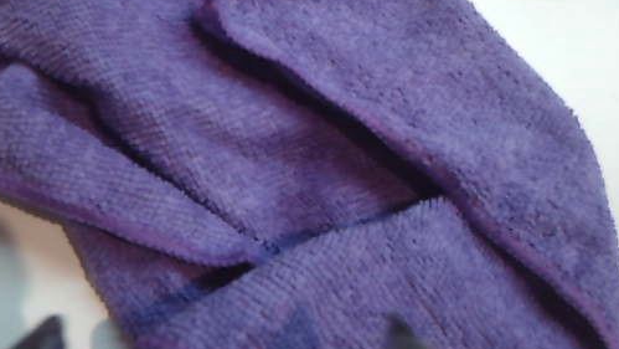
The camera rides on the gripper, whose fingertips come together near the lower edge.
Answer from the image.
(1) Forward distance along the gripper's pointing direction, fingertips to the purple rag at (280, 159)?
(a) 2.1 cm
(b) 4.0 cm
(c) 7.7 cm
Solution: (c)
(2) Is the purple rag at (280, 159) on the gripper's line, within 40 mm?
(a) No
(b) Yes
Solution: (b)
